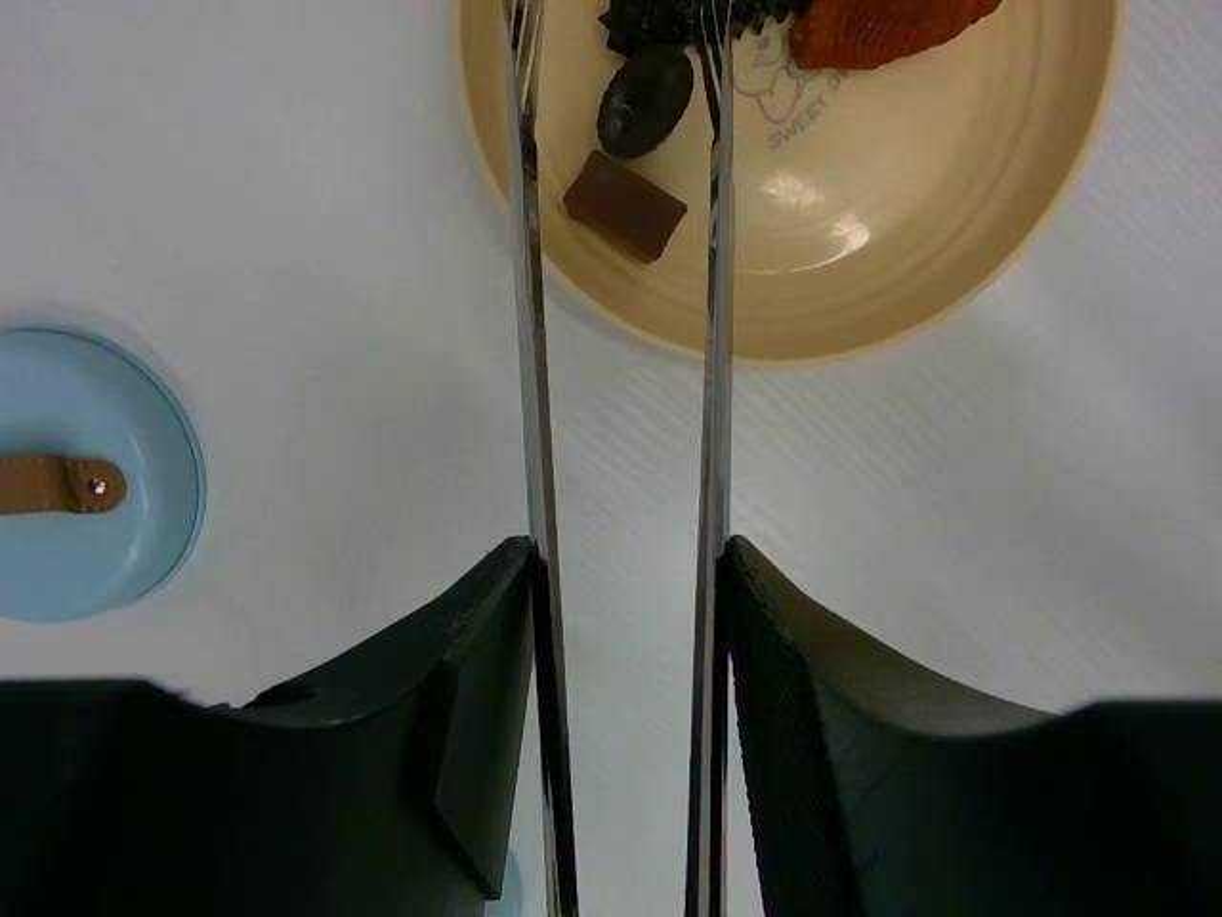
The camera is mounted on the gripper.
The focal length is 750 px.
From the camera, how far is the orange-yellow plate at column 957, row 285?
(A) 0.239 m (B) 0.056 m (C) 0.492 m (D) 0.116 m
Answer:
(A) 0.239 m
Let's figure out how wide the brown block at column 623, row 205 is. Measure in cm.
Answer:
2.4 cm
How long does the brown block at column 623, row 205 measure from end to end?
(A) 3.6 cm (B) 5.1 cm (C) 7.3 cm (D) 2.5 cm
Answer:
(A) 3.6 cm
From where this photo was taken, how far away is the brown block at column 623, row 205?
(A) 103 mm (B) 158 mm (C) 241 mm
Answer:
(C) 241 mm
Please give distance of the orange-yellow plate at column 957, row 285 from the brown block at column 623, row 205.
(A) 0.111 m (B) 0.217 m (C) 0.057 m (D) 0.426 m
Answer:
(A) 0.111 m
